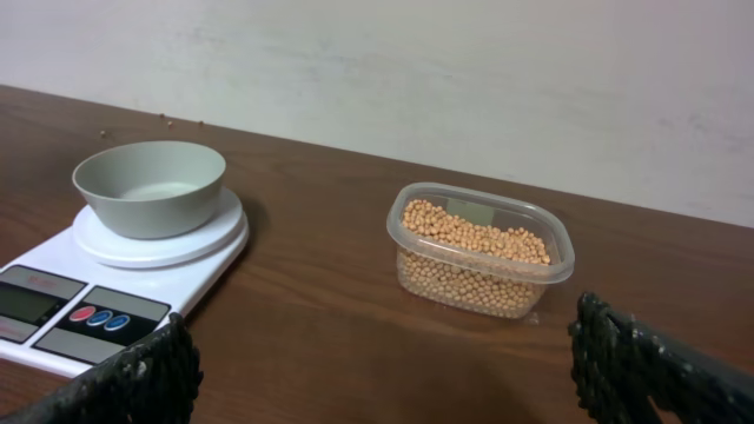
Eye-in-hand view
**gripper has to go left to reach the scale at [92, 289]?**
yes

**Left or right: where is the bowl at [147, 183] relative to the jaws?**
I'm going with left.

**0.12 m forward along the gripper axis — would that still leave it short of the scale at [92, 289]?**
yes

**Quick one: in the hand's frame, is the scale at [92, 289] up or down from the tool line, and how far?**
Go 4.2 in down.

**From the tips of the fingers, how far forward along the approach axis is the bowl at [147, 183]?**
Close to 11.2 in.

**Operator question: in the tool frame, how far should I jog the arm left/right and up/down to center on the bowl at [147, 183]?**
You'd move 9.0 in left and 2.4 in down.

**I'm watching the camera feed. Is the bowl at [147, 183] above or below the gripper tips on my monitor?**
In the shot, the bowl at [147, 183] is above the gripper tips.

